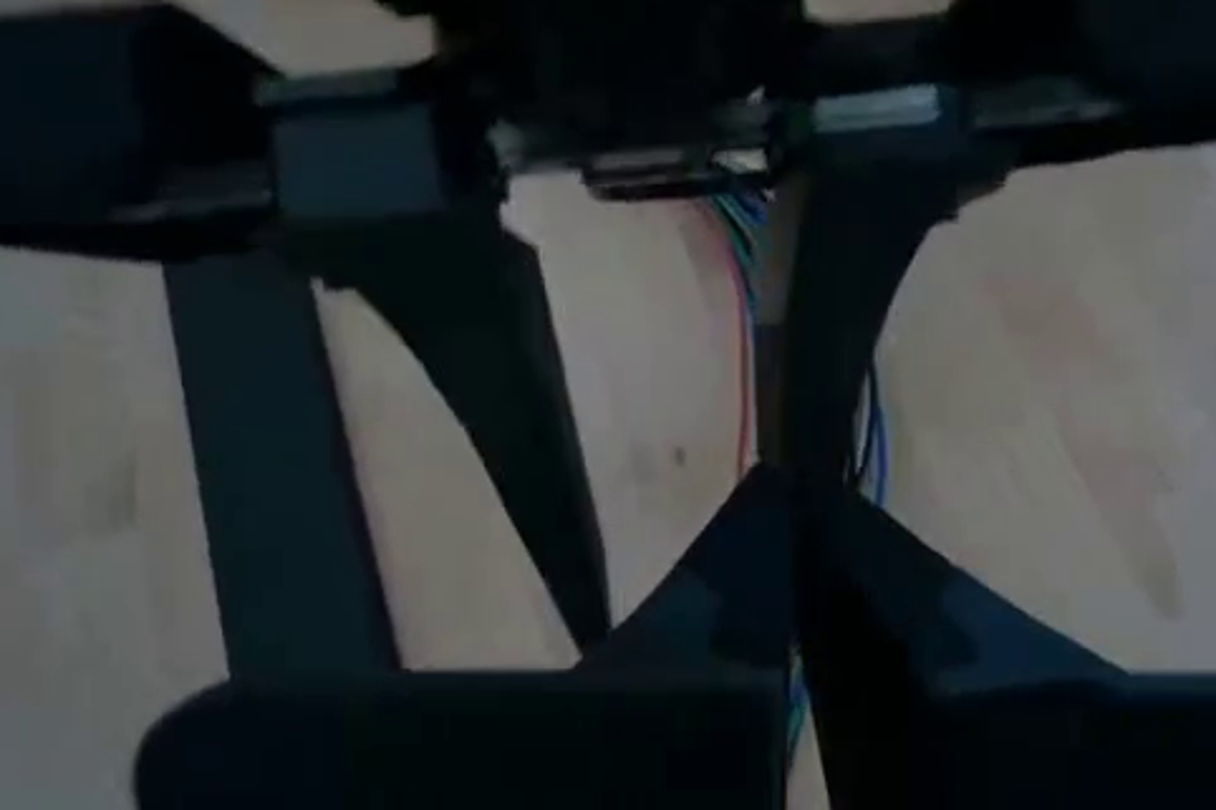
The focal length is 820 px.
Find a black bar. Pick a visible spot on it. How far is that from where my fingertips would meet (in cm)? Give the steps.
Where the fingertips would meet: at (789, 496), depth ≈ 10.9 cm
Black bar: at (306, 622), depth ≈ 27.2 cm
Ahead = object depth − fingertip depth = 27.2 − 10.9 = 16.3 cm
Right of the fingertips ≈ -14.6 cm
Down from the fingertips ≈ 7.0 cm
Straight-line distance = √(ahead² + right² + down²) = √(16.3² + (-14.6)² + 7.0²) = 23.0 cm
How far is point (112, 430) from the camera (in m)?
0.302
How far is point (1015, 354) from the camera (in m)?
0.271
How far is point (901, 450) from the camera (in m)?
0.266
